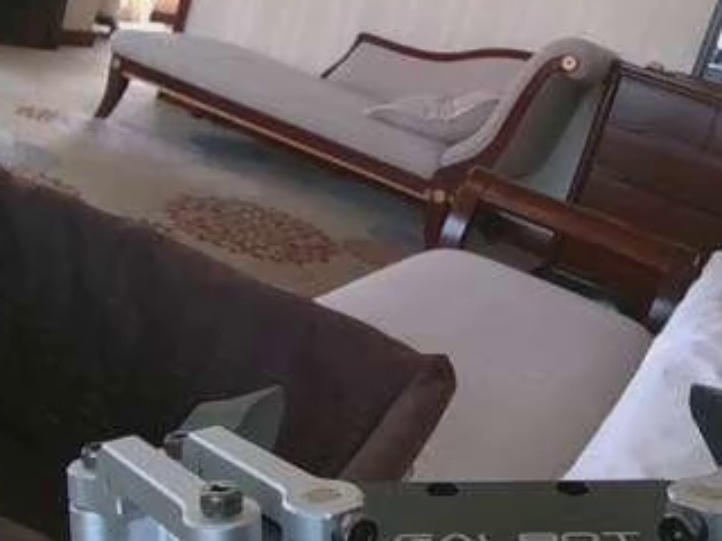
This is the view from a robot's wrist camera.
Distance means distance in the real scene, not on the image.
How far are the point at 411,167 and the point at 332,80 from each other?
0.95 m
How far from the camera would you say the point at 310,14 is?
3.96 m
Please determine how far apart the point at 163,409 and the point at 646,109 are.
2.64 m
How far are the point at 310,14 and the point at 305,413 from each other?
3.56 m
